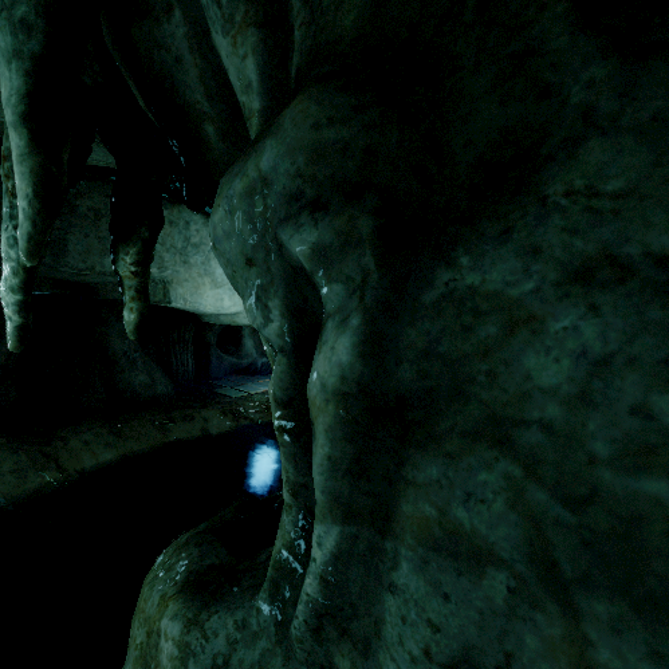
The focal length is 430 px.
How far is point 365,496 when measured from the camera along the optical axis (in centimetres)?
102

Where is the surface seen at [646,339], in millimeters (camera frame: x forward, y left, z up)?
(693, -487, -11)

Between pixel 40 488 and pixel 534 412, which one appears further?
pixel 40 488

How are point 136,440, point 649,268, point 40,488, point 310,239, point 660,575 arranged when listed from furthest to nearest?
point 136,440 → point 40,488 → point 310,239 → point 649,268 → point 660,575

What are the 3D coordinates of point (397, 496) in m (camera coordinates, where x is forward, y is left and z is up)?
(0.95, -0.14, -0.37)

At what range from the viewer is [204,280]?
716 cm

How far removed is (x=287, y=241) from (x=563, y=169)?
1.96 feet

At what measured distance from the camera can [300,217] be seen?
1056mm

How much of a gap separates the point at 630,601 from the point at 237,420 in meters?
10.3

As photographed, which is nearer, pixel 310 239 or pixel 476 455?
pixel 476 455

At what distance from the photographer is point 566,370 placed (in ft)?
2.47

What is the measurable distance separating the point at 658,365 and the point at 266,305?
3.04 feet

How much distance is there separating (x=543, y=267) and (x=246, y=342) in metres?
13.9

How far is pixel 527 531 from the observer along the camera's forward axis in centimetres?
75

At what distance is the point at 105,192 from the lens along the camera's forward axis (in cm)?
580

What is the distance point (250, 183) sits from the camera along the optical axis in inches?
45.4

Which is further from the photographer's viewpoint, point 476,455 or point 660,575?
point 476,455

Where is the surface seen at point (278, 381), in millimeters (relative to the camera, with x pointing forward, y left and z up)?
(1280, 172, -144)

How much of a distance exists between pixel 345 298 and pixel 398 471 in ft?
1.37

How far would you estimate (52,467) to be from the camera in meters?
6.31

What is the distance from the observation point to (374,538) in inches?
40.6

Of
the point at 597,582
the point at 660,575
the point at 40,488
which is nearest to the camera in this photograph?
the point at 660,575

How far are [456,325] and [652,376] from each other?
1.11 ft
